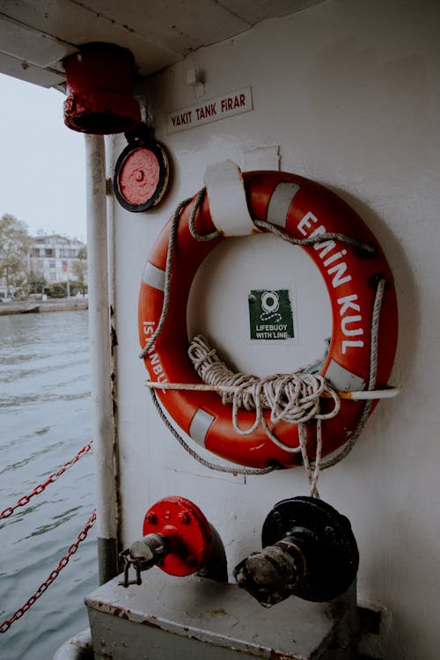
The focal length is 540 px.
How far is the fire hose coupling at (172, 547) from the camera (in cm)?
145.7
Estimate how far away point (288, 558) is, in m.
1.236
